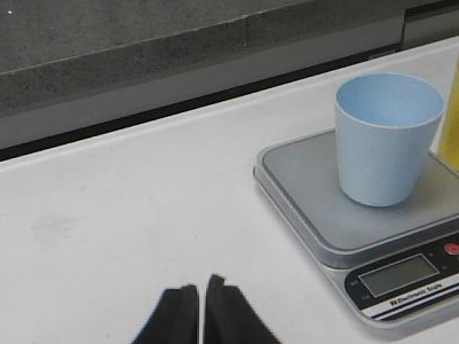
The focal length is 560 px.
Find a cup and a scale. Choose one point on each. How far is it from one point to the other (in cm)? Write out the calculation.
Cup: pixel (388, 112), depth ≈ 44.5 cm
Scale: pixel (414, 264), depth ≈ 41.7 cm
Offset in the image plane ≈ 11.6 cm
Depth offset = 44.5 − 41.7 = 2.8 cm
Total distance = √(offset in the image plane² + depth offset²) = √(11.6² + 2.8²) = 11.9 cm
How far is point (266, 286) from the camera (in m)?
0.44
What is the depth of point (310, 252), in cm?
44.1
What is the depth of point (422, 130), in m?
0.38
